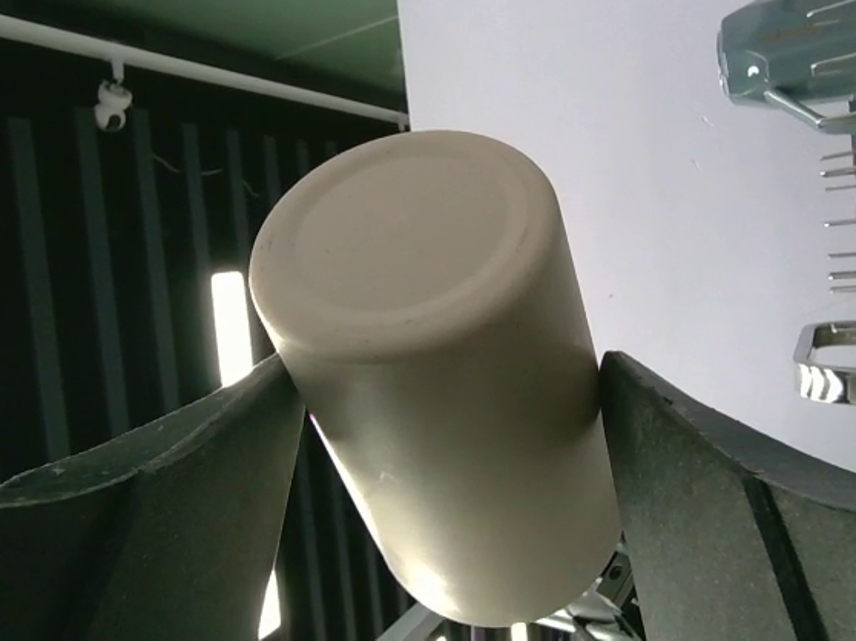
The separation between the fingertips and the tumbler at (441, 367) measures 4 cm.
